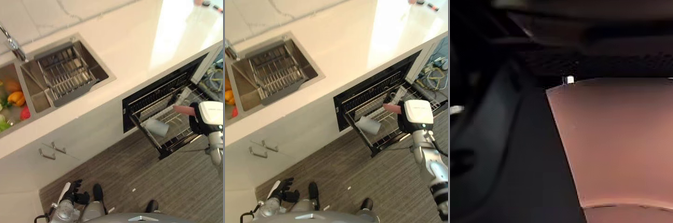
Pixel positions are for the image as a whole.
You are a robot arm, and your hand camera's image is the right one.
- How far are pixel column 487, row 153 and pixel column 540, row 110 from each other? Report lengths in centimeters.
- It comes to 1.6 centimeters.
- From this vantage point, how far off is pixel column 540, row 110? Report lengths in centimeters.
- 6.8 centimeters.
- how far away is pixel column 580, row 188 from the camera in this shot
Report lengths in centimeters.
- That's 9.7 centimeters.
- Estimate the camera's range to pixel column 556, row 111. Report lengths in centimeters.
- Depth: 10.1 centimeters.
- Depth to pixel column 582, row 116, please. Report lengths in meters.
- About 0.100 meters from the camera.
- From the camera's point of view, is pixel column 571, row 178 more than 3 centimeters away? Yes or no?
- yes
